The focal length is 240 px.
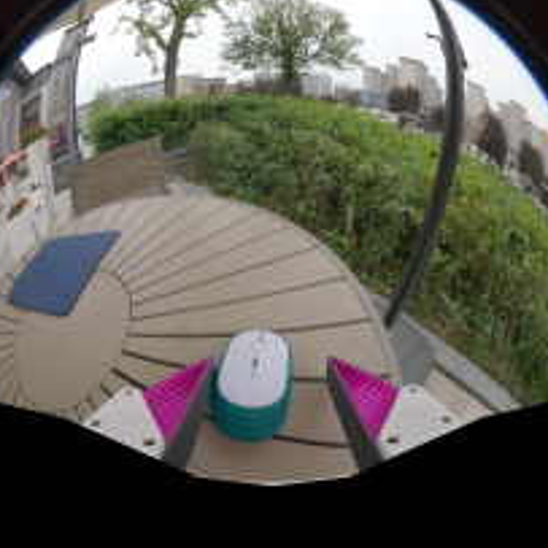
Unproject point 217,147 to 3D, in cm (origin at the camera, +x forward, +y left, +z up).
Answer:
(212.0, 57.9, 129.6)

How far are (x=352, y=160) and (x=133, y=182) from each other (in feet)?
4.53

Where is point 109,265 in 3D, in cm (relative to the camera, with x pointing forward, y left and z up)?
(29.7, 25.1, 1.2)

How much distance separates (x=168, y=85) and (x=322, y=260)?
16.720 feet

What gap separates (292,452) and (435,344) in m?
1.24

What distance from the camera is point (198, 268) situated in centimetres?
30.1

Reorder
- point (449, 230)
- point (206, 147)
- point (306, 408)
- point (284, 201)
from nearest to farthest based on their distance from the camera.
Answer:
point (306, 408) < point (449, 230) < point (284, 201) < point (206, 147)

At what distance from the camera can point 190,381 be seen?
4.78 inches

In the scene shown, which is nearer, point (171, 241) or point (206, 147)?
point (171, 241)

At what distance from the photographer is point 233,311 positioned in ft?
0.82

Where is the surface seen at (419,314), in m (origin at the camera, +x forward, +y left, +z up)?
(1.164, -0.842, -0.236)

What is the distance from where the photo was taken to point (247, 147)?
2.07m

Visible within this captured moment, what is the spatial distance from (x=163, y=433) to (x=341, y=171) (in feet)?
5.64

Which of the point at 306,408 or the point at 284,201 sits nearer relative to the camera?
the point at 306,408

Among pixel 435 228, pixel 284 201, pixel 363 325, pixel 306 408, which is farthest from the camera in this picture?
pixel 284 201

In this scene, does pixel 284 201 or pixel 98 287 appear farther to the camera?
pixel 284 201

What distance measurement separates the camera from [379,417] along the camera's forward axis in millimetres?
81

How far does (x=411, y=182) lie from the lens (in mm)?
1085

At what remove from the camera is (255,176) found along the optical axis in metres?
2.06

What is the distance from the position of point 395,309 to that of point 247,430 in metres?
0.76

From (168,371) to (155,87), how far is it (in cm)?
561.6

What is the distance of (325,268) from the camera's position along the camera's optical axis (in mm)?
311

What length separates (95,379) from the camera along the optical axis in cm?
16.5
